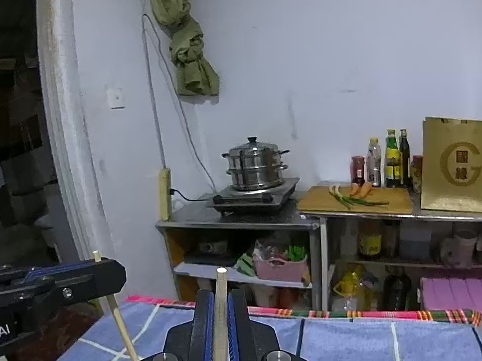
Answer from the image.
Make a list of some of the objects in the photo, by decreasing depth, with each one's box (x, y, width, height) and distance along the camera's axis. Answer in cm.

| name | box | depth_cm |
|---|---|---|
| green bottle | [384, 129, 18, 58] | 125.0 |
| pink plastic basket | [254, 258, 53, 24] | 124.5 |
| wooden cutting board | [297, 184, 116, 30] | 118.9 |

